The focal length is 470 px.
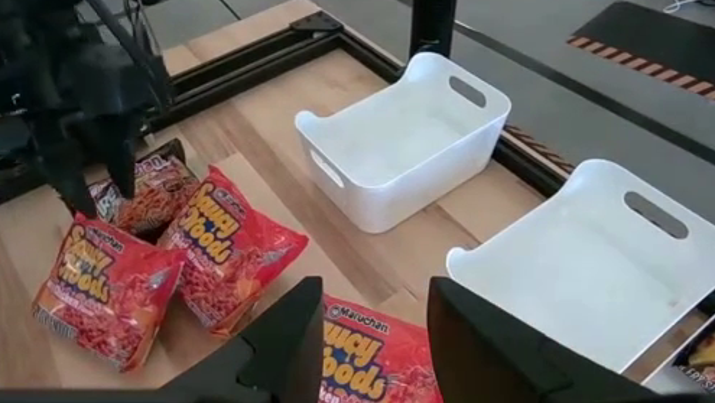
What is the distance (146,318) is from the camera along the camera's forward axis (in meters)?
0.38

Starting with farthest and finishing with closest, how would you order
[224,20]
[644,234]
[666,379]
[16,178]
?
[224,20] > [16,178] > [644,234] > [666,379]

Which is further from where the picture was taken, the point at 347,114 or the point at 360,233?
the point at 347,114

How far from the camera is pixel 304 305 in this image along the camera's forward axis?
0.280 feet

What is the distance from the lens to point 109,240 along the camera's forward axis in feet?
1.31

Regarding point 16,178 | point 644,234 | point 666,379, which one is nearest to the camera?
point 666,379

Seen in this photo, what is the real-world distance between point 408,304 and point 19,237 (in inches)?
16.93

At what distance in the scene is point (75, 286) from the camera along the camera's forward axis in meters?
0.39

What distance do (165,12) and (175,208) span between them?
2.66 metres

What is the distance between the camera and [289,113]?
24.42 inches

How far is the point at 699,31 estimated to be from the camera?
7.451ft

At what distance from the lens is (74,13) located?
0.32 meters

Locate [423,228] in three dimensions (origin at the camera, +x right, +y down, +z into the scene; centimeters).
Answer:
(6.8, 2.9, 48.7)

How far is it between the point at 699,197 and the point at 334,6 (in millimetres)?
1959

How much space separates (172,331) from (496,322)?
15.80 inches

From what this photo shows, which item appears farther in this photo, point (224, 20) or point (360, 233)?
point (224, 20)

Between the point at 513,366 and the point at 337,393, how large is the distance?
291 mm

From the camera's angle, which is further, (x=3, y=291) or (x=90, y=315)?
(x=3, y=291)

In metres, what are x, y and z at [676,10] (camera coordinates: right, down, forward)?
(1.582, -0.945, 2.409)

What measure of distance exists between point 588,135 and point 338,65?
1.47 meters

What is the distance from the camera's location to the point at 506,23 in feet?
7.89

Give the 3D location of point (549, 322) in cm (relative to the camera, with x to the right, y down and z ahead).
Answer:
(16.8, 10.6, 41.1)

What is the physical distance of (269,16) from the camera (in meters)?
0.79
